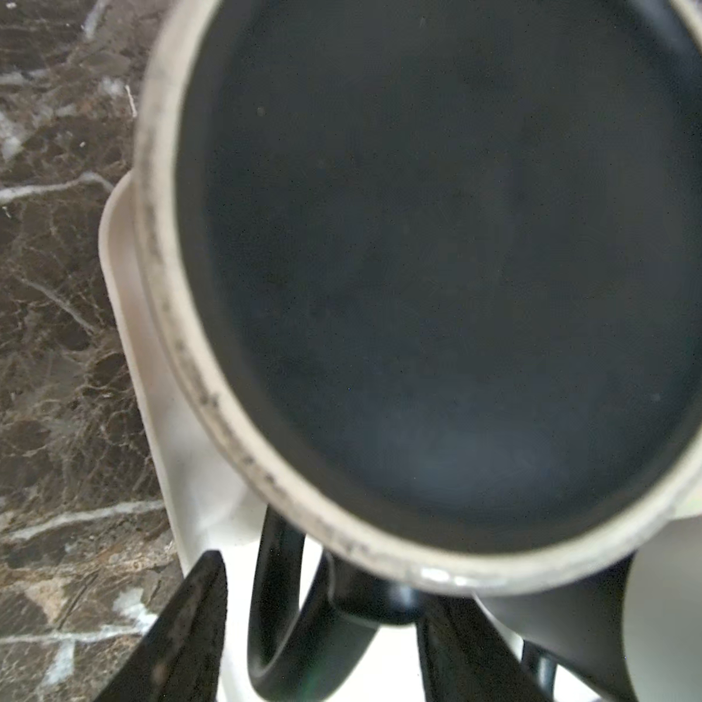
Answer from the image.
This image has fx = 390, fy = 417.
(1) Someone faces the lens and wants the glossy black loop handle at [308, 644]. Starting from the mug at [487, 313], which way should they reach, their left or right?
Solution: right
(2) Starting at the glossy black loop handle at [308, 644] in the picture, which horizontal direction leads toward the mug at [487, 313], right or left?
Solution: right
